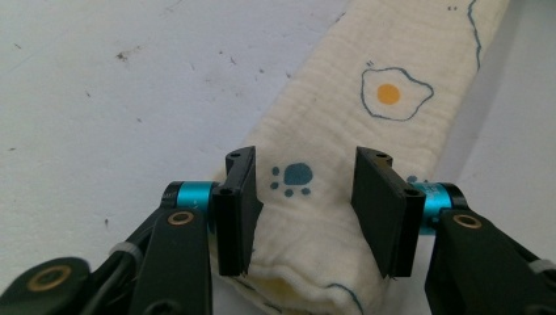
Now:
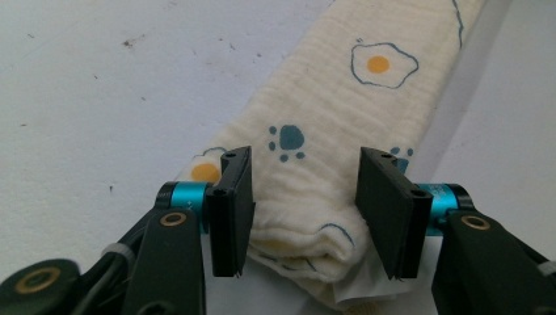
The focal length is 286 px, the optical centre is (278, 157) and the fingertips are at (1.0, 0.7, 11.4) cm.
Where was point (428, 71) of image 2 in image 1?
[443, 96]
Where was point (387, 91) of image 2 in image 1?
[398, 124]
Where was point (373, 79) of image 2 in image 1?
[383, 111]
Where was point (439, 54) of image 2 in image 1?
[456, 77]
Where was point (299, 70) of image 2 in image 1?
[306, 100]
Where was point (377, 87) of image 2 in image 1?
[387, 120]
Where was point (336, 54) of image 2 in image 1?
[345, 80]
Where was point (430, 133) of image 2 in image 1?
[442, 163]
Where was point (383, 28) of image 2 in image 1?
[394, 50]
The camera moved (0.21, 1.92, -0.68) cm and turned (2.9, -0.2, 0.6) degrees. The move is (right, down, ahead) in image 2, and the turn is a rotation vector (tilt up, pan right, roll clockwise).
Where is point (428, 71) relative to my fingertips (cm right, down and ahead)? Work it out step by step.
In image 1: (443, 96)
Lens distortion: small
Corrected for the turn = (443, 96) rotated by (-2.9, 0.2, -0.6) degrees = (442, 109)
Disparity in y = 109 - 71 = 38 px
Pixels from centre = 109 - 157 = -48 px
Depth = (focal length · move down - pixels from centre · move ahead) / disparity = (286 · 1.92 - (-48) · (-0.68)) / 38 = (549.12 - 32.64) / 38 = 516.48 / 38 = 13.6 cm
Right of the camera = (x - centre x) · depth / focal length = (428 - 278) · 13.6 / 286 = 7.1 cm
Down from the camera = (y - centre y) · depth / focal length = (71 - 157) · 13.6 / 286 = -4.1 cm
Offset = (right, down, depth) - fingertips = (7.1, -4.1, 13.6) - (1.0, 0.7, 11.4) = (6.1, -4.8, 2.2) cm
Would the fingertips close on that exact spot? no
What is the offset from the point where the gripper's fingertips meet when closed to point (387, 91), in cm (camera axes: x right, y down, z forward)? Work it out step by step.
In image 1: (398, 124)
Lens distortion: small
Corrected for the turn = (398, 124) rotated by (-2.9, 0.2, -0.6) degrees = (398, 137)
Disparity in y = 137 - 91 = 46 px
Pixels from centre = 137 - 157 = -20 px
Depth = (focal length · move down - pixels from centre · move ahead) / disparity = (286 · 1.92 - (-20) · (-0.68)) / 46 = (549.12 - 13.6) / 46 = 535.52 / 46 = 11.6 cm
Right of the camera = (x - centre x) · depth / focal length = (387 - 278) · 11.6 / 286 = 4.4 cm
Down from the camera = (y - centre y) · depth / focal length = (91 - 157) · 11.6 / 286 = -2.7 cm
Offset = (right, down, depth) - fingertips = (4.4, -2.7, 11.6) - (1.0, 0.7, 11.4) = (3.4, -3.4, 0.2) cm
Would the fingertips close on that exact spot? no
